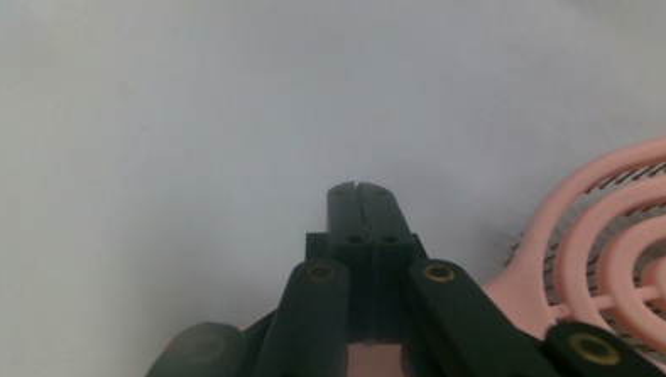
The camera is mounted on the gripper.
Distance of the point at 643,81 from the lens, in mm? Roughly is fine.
140 mm

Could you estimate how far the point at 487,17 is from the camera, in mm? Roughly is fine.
160 mm

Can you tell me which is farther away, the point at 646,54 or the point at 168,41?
The point at 168,41

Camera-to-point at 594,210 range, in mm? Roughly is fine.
94 mm

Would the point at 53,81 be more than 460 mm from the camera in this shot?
No

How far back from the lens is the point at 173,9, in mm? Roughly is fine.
189 mm

